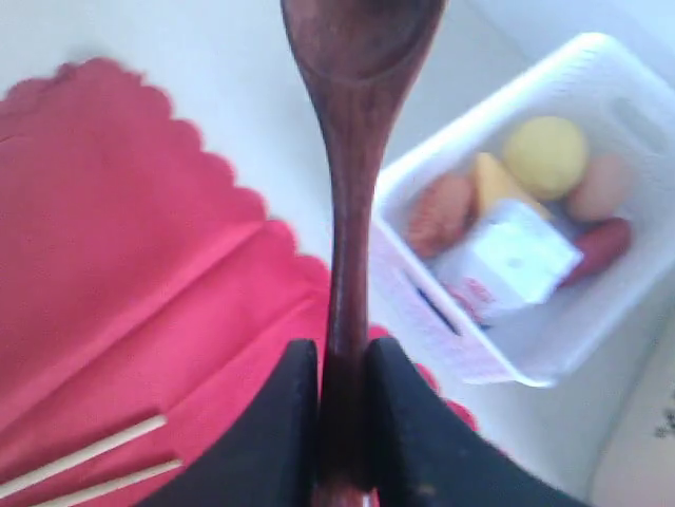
Q1. Please give distance of the dark wooden spoon at (357, 117) from point (278, 302). Measure in centimetres.
A1. 25.2 cm

Q2. The dark wooden spoon at (357, 117) and point (226, 274): which is further from the camera?
A2. point (226, 274)

Q3. which is deeper point (667, 85) or point (392, 17)
A3. point (667, 85)

Q4. Point (240, 26) vs point (278, 302): how much deeper into the scene is the first, in centimetres?
A4. 9.9 cm

Q5. I need to know which is nearer the camera, point (264, 59) or point (268, 251).
A5. point (268, 251)

